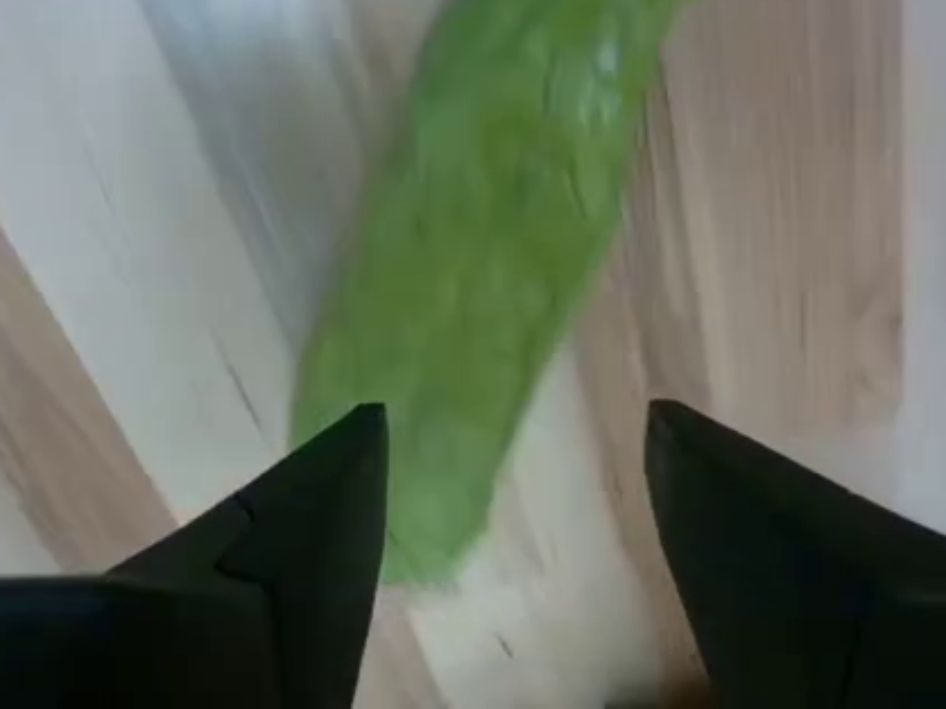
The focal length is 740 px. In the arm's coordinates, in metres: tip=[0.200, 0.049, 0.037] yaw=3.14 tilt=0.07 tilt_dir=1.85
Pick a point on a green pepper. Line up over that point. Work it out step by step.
Green pepper: at (487, 211)
Spot straight below the gripper: (495, 318)
Offset right in the picture: about -0.001 m
Offset up in the picture: about 0.022 m
Picture right, in the arm's axes = (cos(yaw), sin(yaw)) = (cos(3.14), sin(3.14)) = (-1.000, 0.002)
Picture up, in the arm's axes = (-sin(yaw), cos(yaw)) = (-0.002, -1.000)
Move = offset right * picture right + offset up * picture up = -0.001 * (-1.000, 0.002) + 0.022 * (-0.002, -1.000) = (0.001, -0.022) m
Goal = tip + move = (0.200, 0.049) + (0.001, -0.022) = (0.201, 0.027) m
Length of the move = sqrt(0.001^2 + (-0.022)^2) = 0.022 m
Lined up before the move (within 0.02 m)? 0.022 >= 0.02, so no
